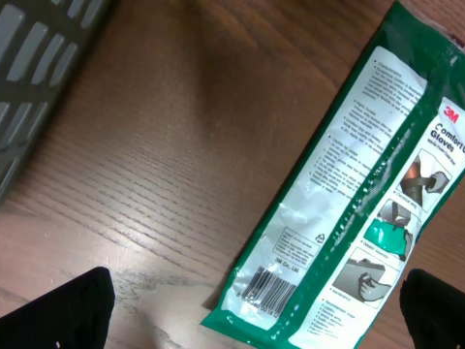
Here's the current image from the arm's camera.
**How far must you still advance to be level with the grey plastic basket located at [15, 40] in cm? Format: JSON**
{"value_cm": 5.2}

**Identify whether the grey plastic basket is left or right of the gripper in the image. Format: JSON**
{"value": "left"}

